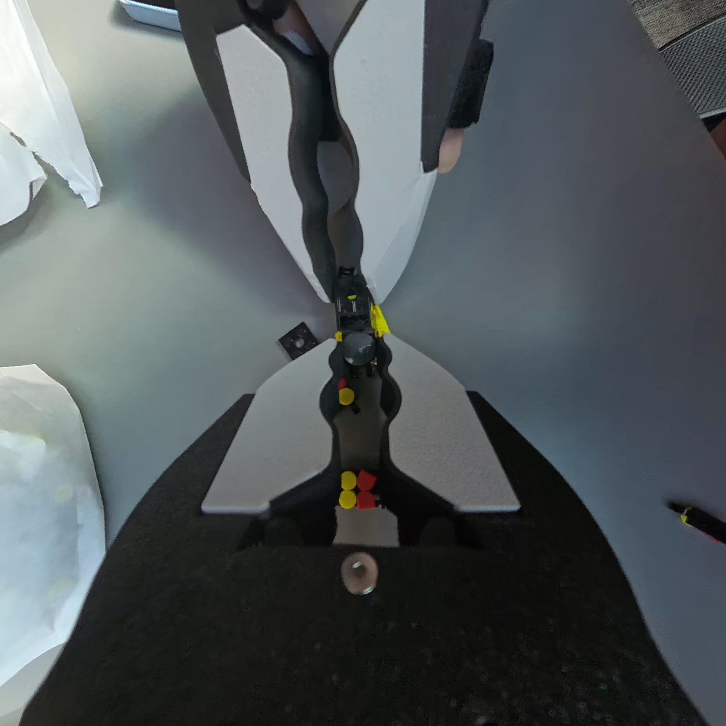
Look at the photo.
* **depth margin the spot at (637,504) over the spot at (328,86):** 2.1 cm
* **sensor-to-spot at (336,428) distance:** 15.0 cm
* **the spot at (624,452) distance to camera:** 14.0 cm
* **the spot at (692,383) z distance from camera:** 14.0 cm
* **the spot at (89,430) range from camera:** 16.1 cm
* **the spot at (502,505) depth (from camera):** 6.4 cm
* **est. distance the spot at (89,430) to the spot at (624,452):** 26.5 cm
